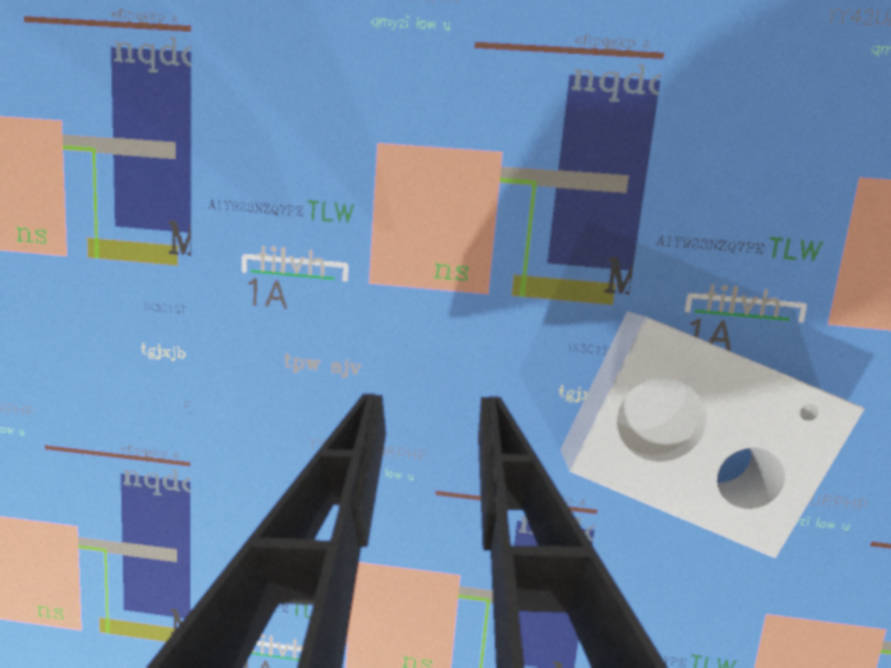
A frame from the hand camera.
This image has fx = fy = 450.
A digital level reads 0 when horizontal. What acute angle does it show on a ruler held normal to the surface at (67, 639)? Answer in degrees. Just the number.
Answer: 90
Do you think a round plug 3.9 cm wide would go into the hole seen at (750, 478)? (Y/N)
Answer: N.
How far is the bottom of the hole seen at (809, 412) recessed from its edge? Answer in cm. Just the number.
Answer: 0.3
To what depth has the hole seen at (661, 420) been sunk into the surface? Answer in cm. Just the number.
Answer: 0.6
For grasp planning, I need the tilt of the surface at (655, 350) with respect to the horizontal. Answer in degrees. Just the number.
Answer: 0
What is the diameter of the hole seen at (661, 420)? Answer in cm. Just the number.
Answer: 2.9
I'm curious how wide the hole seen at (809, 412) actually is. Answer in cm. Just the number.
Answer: 0.6
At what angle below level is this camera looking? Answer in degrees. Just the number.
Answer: 81
